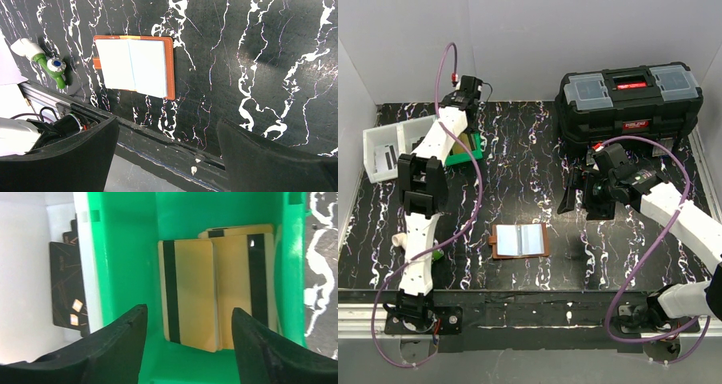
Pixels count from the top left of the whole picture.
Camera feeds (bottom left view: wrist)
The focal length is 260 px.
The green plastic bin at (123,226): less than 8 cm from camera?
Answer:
No
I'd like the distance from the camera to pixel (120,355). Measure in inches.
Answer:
3.9
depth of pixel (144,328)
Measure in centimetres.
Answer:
14.4
